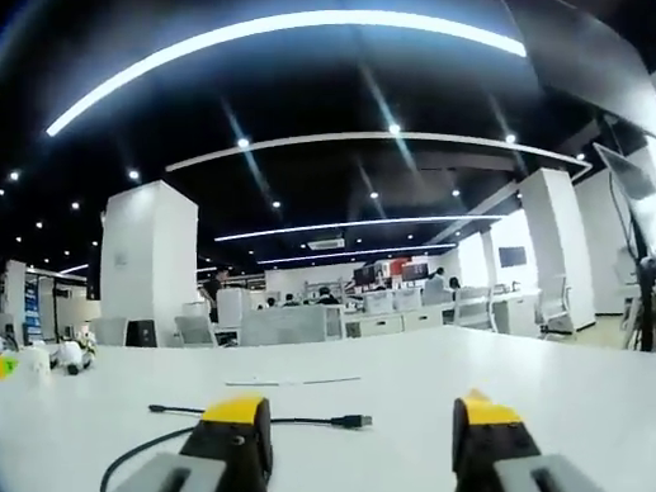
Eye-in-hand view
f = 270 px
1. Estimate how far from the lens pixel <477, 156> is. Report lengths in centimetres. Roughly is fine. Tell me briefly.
It's 339 cm away.
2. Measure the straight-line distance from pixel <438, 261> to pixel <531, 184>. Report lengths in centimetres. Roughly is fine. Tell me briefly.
Roughly 272 cm in a straight line.
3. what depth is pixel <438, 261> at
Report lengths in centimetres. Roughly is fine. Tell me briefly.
Roughly 548 cm from the viewpoint.
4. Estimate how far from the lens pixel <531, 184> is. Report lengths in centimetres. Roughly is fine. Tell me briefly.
I'd estimate 327 cm.
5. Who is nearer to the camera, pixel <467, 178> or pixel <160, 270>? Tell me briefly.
It looks like pixel <160, 270> is nearer.
